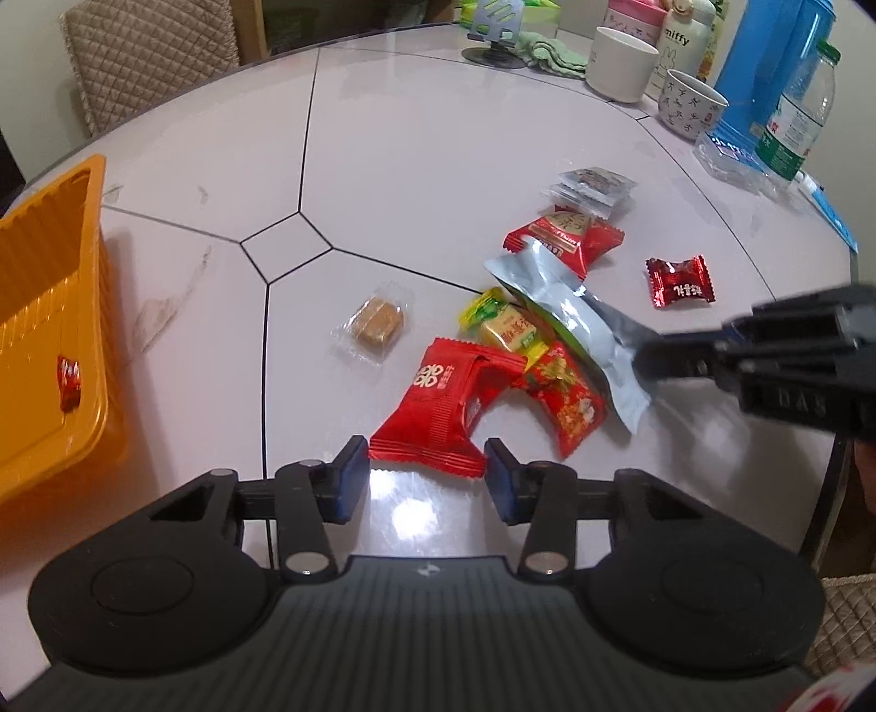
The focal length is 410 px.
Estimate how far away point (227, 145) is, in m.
0.300
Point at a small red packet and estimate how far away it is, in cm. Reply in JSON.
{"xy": [460, 377], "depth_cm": 15.8}
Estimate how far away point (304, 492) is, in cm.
8.8
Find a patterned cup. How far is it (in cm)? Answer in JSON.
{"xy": [691, 107], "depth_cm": 33.7}
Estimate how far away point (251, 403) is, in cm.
18.3
